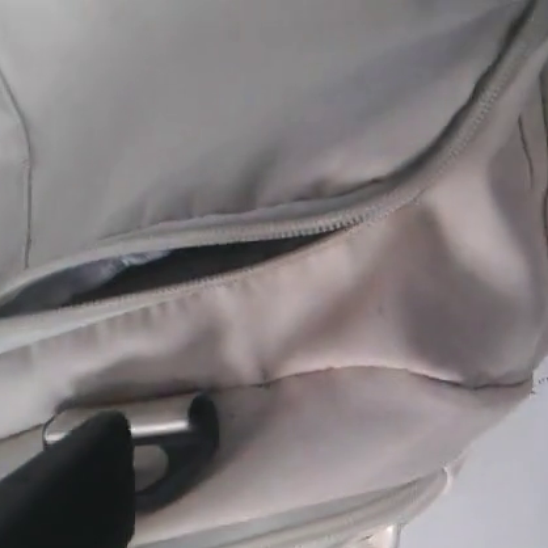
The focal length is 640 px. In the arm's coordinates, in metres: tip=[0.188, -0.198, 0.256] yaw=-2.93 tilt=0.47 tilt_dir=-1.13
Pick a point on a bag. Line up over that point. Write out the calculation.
Bag: at (294, 223)
Going straight down, the gripper lands at: (373, 419)
Gap right in the picture: about -0.019 m
Gap up in the picture: about 0.052 m
Picture right, in the arm's axes = (cos(yaw), sin(yaw)) = (cos(-2.93), sin(-2.93)) = (-0.978, -0.210)
Picture up, in the arm's axes = (-sin(yaw), cos(yaw)) = (0.210, -0.978)
Move = gap right * picture right + gap up * picture up = -0.019 * (-0.978, -0.210) + 0.052 * (0.210, -0.978) = (0.030, -0.047) m
New position = tip + move = (0.188, -0.198) + (0.030, -0.047) = (0.218, -0.245) m
Distance to move = sqrt(0.030^2 + (-0.047)^2) = 0.056 m
Lined up already (within 0.02 m)? 0.056 >= 0.02, so no
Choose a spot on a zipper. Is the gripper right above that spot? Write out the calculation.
Zipper: at (28, 328)
Going straight down, the gripper lands at: (373, 419)
Gap right in the picture: about -0.093 m
Gap up in the picture: about 0.025 m
Picture right, in the arm's axes = (cos(yaw), sin(yaw)) = (cos(-2.93), sin(-2.93)) = (-0.978, -0.210)
Picture up, in the arm's axes = (-sin(yaw), cos(yaw)) = (0.210, -0.978)
Move = gap right * picture right + gap up * picture up = -0.093 * (-0.978, -0.210) + 0.025 * (0.210, -0.978) = (0.096, -0.005) m
New position = tip + move = (0.188, -0.198) + (0.096, -0.005) = (0.284, -0.203) m
Distance to move = sqrt(0.096^2 + (-0.005)^2) = 0.096 m
Lined up (within 0.02 m)? 0.096 >= 0.02, so no
